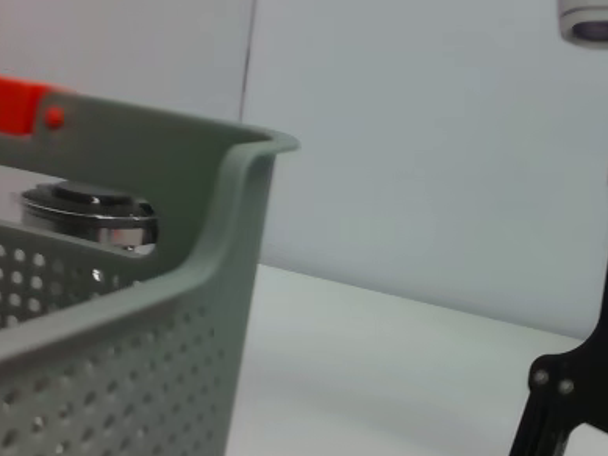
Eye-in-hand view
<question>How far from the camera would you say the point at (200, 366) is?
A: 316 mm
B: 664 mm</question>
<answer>A</answer>
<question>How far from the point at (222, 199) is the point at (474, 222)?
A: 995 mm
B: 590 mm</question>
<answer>B</answer>
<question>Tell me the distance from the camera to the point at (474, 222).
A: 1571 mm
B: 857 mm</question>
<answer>B</answer>
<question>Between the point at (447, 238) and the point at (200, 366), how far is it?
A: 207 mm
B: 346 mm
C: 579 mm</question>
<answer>C</answer>
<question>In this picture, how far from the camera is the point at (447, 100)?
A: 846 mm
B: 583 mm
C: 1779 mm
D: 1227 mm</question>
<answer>A</answer>
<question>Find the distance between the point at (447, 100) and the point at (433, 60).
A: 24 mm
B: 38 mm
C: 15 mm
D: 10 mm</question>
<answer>B</answer>
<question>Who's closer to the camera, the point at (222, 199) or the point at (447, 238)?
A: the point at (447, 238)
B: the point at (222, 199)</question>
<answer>B</answer>
